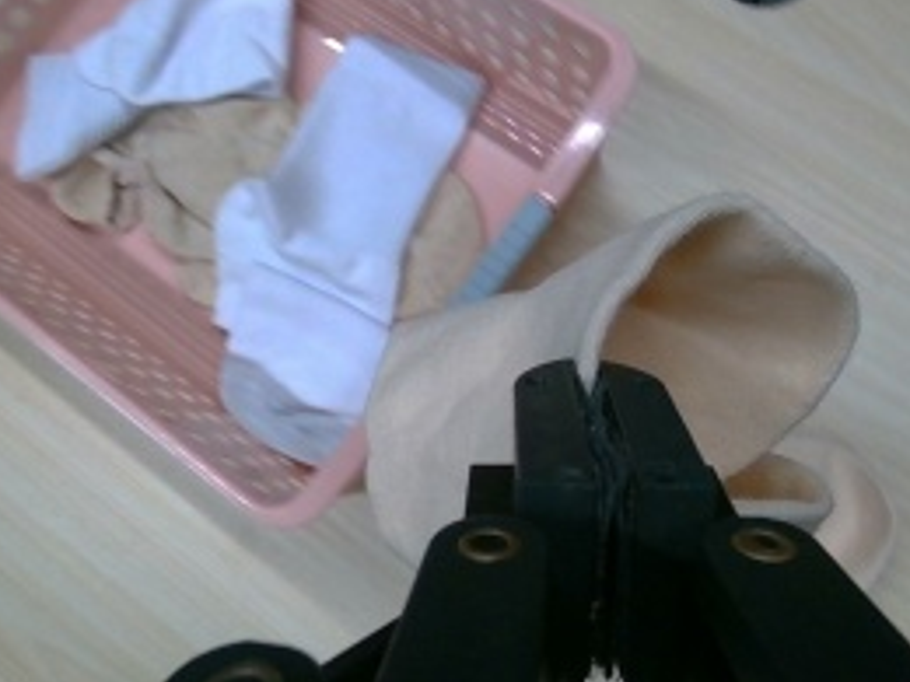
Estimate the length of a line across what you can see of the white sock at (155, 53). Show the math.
Physical size ≈ 13.8 cm
Edges: (24, 99), (293, 7)
Apparent size = √((293 - 24)² + (99 - 7)²) = 284 px
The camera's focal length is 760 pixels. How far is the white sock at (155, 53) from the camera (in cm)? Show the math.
Depth = focal length · physical size / apparent size = 760 · 13.8 / 284 = 36.9 cm
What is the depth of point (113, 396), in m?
0.263
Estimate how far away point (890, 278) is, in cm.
32.6
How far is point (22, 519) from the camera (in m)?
0.350
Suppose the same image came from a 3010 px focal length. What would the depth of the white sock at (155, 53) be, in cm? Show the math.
Depth = focal length · physical size / apparent size = 3010 · 13.8 / 284 = 146.3 cm
